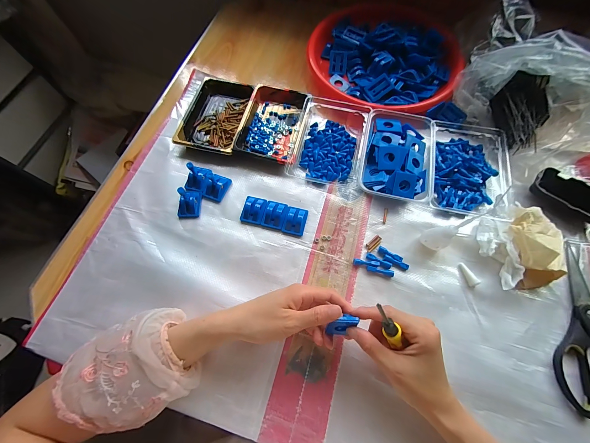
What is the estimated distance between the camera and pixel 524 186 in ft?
1.350

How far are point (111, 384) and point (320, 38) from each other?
2.132ft

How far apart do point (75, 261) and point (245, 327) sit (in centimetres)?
29.6

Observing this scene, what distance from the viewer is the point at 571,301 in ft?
1.129

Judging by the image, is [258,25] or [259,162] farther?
[258,25]

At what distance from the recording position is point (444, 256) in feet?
1.234

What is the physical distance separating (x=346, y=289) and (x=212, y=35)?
0.617 metres

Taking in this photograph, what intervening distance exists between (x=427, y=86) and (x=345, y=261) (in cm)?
37.4

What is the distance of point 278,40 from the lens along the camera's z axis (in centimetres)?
56.6

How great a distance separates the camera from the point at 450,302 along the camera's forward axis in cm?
34.5

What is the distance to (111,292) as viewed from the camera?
350 millimetres

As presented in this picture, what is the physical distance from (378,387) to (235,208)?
12.49 inches

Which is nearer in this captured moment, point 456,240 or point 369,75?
point 456,240

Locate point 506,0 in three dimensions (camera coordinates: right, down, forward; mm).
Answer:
(360, -376, 422)

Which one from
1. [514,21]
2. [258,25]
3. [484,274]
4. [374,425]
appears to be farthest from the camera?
[258,25]

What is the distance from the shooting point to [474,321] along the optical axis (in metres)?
0.335

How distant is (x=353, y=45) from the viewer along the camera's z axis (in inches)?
19.83

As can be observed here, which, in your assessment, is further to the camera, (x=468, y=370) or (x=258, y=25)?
(x=258, y=25)

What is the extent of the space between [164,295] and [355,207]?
313mm

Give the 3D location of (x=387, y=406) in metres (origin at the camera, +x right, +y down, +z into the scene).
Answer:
(0.113, 0.225, 0.301)

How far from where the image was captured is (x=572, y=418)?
0.297 m

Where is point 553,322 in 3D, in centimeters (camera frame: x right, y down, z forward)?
(35.4, 13.8, 33.9)

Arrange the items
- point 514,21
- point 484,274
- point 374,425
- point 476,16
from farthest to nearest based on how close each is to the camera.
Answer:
point 476,16 → point 514,21 → point 484,274 → point 374,425
